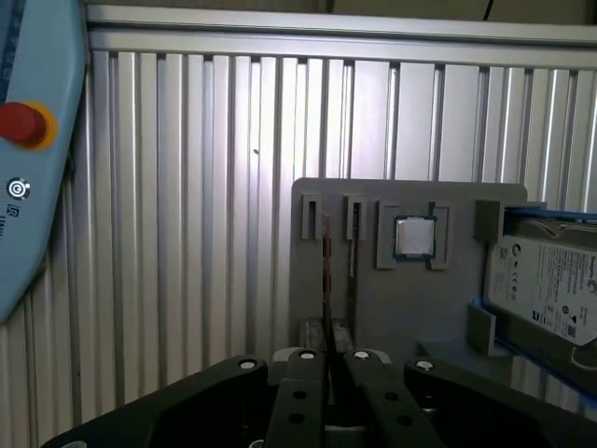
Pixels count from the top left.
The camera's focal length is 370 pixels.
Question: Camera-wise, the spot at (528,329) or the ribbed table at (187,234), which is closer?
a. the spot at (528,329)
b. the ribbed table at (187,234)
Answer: a

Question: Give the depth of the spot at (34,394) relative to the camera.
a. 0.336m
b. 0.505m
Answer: a

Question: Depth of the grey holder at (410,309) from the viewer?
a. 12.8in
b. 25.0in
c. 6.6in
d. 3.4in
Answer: a

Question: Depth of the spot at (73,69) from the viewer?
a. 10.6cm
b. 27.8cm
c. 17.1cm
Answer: b

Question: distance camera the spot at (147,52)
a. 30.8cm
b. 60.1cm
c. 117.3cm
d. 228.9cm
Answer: a

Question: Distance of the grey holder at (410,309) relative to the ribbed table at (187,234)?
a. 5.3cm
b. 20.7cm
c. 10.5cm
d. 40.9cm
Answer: b

